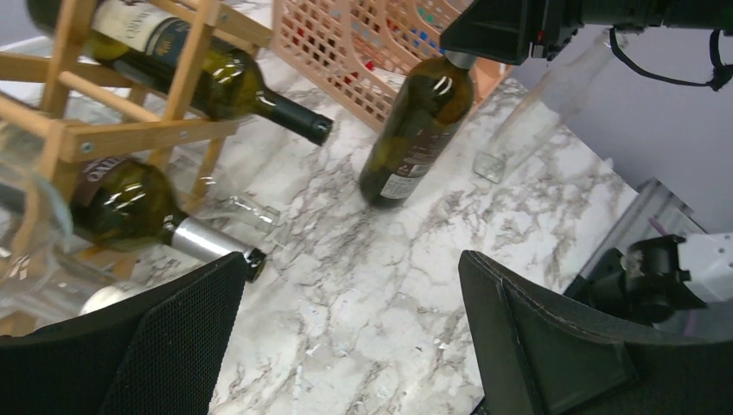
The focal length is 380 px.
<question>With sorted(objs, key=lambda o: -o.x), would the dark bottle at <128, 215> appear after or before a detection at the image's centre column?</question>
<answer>after</answer>
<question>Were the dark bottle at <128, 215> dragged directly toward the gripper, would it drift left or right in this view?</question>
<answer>right</answer>
